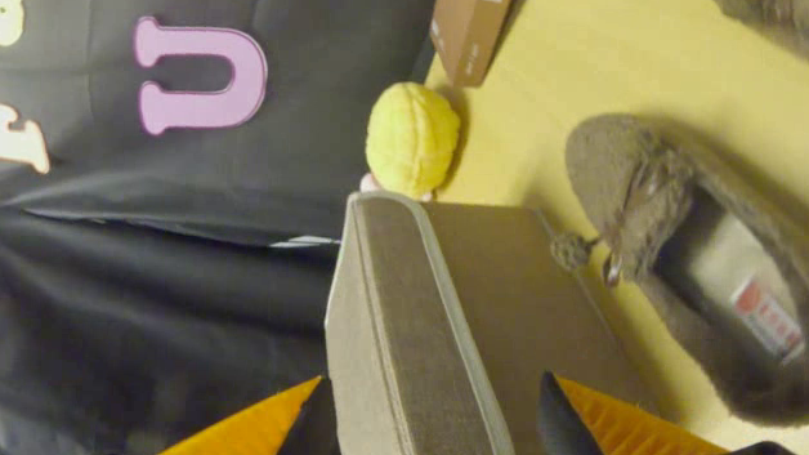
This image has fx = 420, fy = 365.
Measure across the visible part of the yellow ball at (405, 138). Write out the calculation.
Actual size ≈ 13.3 cm
Opposite edges: (366, 132), (459, 148)
Apparent size = √((459 − 366)² + (148 − 132)²) = 94 px
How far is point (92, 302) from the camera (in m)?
0.745
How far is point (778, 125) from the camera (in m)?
0.176
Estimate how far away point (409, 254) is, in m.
0.268
